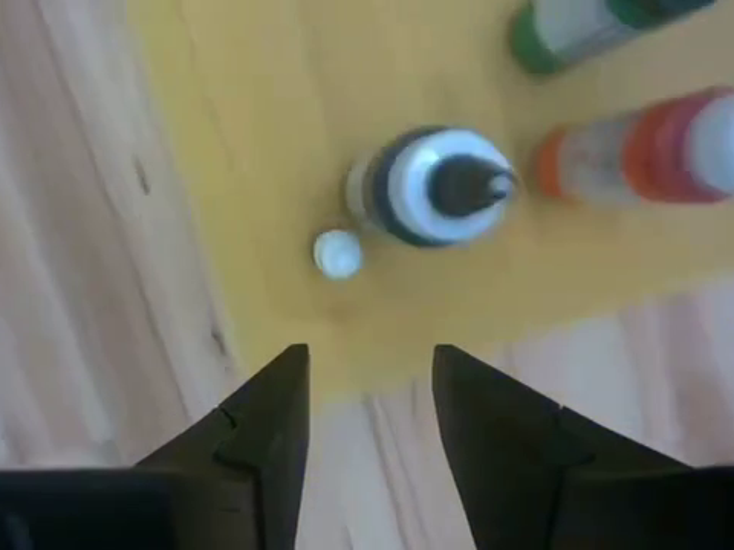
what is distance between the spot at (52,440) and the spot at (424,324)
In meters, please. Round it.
0.17 meters.
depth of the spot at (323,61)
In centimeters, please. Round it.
21 centimeters.
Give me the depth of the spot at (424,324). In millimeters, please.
230 millimeters.
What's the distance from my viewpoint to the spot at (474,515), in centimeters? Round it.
9 centimeters.
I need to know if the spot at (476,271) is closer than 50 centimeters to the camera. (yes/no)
Yes.
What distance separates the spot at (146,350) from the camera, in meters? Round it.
0.21 meters.
